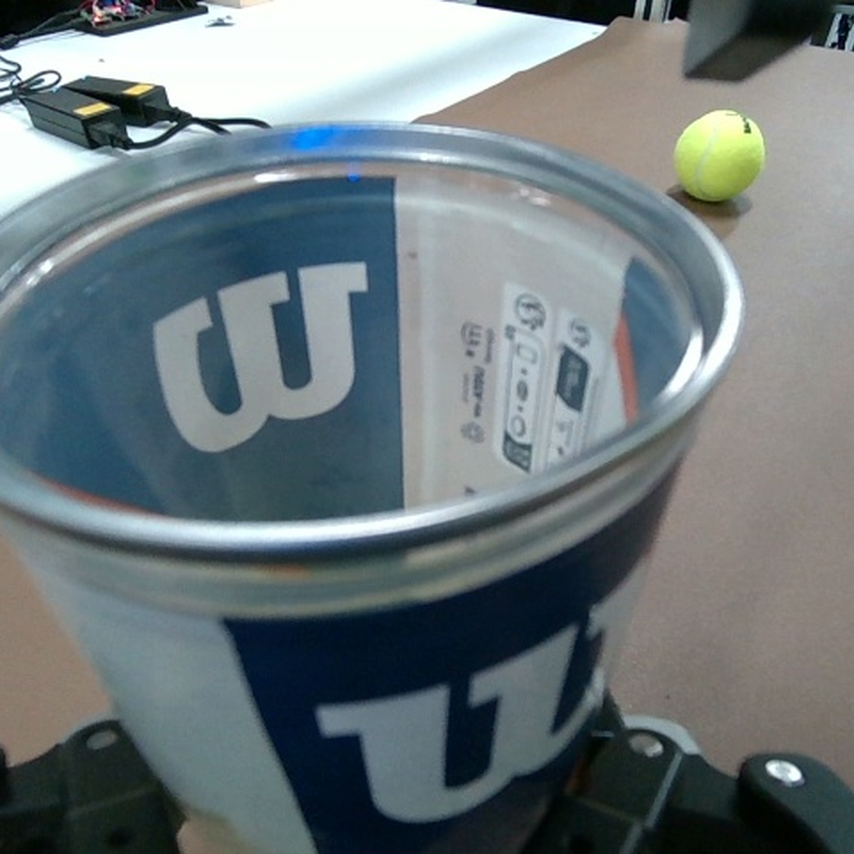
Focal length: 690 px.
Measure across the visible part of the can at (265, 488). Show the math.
True size ≈ 11.2 cm
Edge pixels: (160, 780), (398, 125)
Size in the image = √((398 - 160)² + (780 - 125)²) = 697 px
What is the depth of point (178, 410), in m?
0.133
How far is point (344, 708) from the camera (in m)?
0.072
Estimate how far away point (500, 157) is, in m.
0.120
